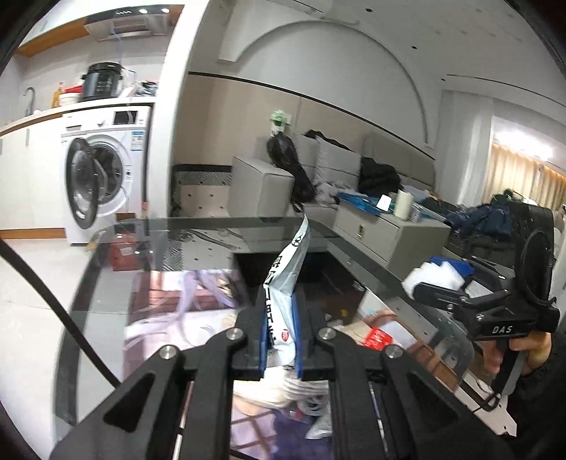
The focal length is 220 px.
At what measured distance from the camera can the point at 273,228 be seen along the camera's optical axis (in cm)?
65.2

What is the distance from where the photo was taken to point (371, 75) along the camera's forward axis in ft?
6.150

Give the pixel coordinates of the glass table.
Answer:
(106, 283)

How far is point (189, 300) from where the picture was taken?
0.305 meters

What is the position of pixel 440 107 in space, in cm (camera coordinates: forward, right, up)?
(251.6, 277.6, 222.4)

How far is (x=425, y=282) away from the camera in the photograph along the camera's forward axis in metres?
0.163

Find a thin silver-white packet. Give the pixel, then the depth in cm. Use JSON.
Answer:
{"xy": [288, 280], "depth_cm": 11.5}

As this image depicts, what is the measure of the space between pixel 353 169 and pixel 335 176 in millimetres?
223

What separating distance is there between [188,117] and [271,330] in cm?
181.7

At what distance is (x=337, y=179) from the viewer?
1.641 meters

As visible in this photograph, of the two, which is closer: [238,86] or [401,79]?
[238,86]

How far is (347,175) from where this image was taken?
1.685 meters

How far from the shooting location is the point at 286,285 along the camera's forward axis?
111mm

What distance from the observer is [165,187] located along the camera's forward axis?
1141 mm

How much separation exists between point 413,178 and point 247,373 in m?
3.340

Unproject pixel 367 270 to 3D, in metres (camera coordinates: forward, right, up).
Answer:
(0.508, 0.216, -0.088)

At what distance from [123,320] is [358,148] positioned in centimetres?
251.2

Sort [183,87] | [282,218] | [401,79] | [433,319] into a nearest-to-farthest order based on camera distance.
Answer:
[433,319], [282,218], [183,87], [401,79]

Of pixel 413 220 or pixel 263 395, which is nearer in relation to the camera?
pixel 263 395
